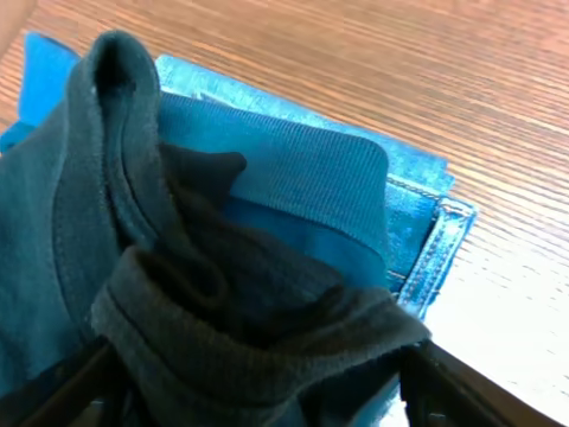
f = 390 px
What's the move from fingertips to the cloth located at x=87, y=212, per gripper axis (meters)? Answer: 0.043 m left; 0.032 m up; 0.012 m forward
